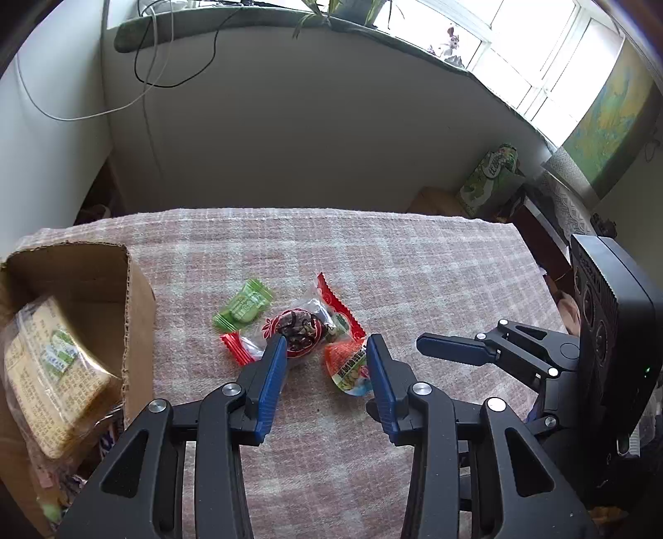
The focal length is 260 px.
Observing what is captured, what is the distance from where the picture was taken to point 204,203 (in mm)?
629

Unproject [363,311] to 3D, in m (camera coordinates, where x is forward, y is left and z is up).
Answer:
(0.217, -0.031, -0.030)

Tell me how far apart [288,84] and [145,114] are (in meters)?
0.320

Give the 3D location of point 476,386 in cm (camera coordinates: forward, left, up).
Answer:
(20.5, -14.9, -11.0)

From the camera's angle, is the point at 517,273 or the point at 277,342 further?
the point at 517,273

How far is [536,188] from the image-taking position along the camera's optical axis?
856 millimetres

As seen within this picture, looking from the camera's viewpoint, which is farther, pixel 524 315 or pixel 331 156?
pixel 331 156

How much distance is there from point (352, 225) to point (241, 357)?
0.566 feet

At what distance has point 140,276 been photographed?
0.131m

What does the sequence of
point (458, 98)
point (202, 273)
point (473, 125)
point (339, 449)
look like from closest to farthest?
point (339, 449)
point (202, 273)
point (458, 98)
point (473, 125)

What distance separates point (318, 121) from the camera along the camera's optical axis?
52.2cm

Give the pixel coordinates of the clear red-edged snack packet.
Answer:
[296, 328]

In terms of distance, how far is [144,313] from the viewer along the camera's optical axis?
0.132 metres

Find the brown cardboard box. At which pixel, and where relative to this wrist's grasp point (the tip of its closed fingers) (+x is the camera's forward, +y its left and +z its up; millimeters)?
(139, 299), offset (-8, 112, 21)

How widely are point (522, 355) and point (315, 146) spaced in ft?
2.016

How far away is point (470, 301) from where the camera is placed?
0.260 meters

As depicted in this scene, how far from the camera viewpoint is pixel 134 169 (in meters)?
0.464

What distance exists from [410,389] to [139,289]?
6.01 inches

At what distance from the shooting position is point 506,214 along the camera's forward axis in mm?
759
